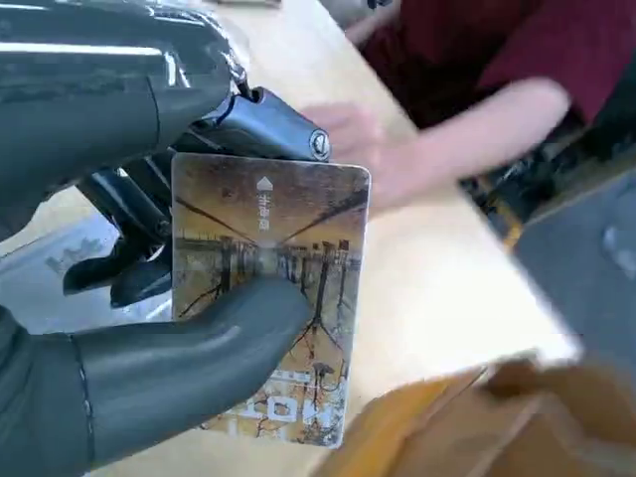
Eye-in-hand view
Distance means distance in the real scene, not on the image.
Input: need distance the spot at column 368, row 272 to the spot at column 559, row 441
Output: 17.3cm
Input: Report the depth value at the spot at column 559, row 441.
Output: 16.1cm
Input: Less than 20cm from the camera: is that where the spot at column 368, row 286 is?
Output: No
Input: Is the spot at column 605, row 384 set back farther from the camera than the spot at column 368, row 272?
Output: No
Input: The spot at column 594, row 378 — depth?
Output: 16.9cm
